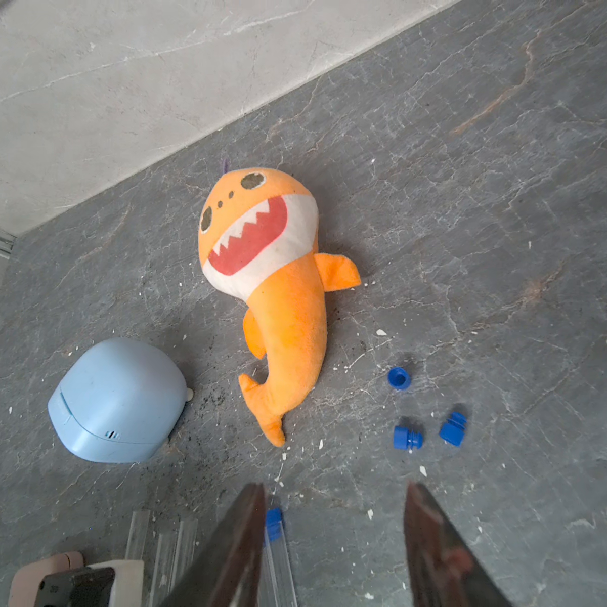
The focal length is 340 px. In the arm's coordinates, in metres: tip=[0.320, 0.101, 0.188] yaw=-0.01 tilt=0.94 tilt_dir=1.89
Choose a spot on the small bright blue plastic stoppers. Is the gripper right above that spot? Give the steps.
Small bright blue plastic stoppers: at (406, 437)
Where the gripper would land: (437, 475)
Error right in the picture ≈ -0.017 m
Error up in the picture ≈ 0.024 m
Picture right, in the arm's axes = (cos(yaw), sin(yaw)) = (cos(-0.01), sin(-0.01)) = (1.000, -0.010)
Picture up, in the arm's axes = (-sin(yaw), cos(yaw)) = (0.010, 1.000)
Move = error right × picture right + error up × picture up = -0.017 × (1.000, -0.010) + 0.024 × (0.010, 1.000) = (-0.017, 0.024) m
Target = tip + move = (0.320, 0.101) + (-0.017, 0.024) = (0.303, 0.125) m
Distance to move = √((-0.017)² + 0.024²) = 0.029 m
Lined up (within 0.02 m)? 0.029 ≥ 0.02, so no
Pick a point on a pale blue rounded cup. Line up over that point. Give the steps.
Pale blue rounded cup: at (116, 399)
Where the gripper would land: (437, 475)
Error right in the picture ≈ -0.244 m
Error up in the picture ≈ 0.051 m
Picture right, in the arm's axes = (cos(yaw), sin(yaw)) = (cos(-0.01), sin(-0.01)) = (1.000, -0.010)
Picture up, in the arm's axes = (-sin(yaw), cos(yaw)) = (0.010, 1.000)
Move = error right × picture right + error up × picture up = -0.244 × (1.000, -0.010) + 0.051 × (0.010, 1.000) = (-0.243, 0.053) m
Target = tip + move = (0.320, 0.101) + (-0.243, 0.053) = (0.077, 0.154) m
Distance to move = √((-0.243)² + 0.053²) = 0.249 m
Lined up before the move (within 0.02 m)? 0.249 ≥ 0.02, so no
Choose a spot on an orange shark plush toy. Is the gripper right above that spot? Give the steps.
Orange shark plush toy: at (285, 315)
Where the gripper would land: (437, 475)
Error right in the picture ≈ -0.098 m
Error up in the picture ≈ 0.107 m
Picture right, in the arm's axes = (cos(yaw), sin(yaw)) = (cos(-0.01), sin(-0.01)) = (1.000, -0.010)
Picture up, in the arm's axes = (-sin(yaw), cos(yaw)) = (0.010, 1.000)
Move = error right × picture right + error up × picture up = -0.098 × (1.000, -0.010) + 0.107 × (0.010, 1.000) = (-0.097, 0.108) m
Target = tip + move = (0.320, 0.101) + (-0.097, 0.108) = (0.223, 0.209) m
Distance to move = √((-0.097)² + 0.108²) = 0.145 m
Lined up (within 0.02 m)? 0.145 ≥ 0.02, so no
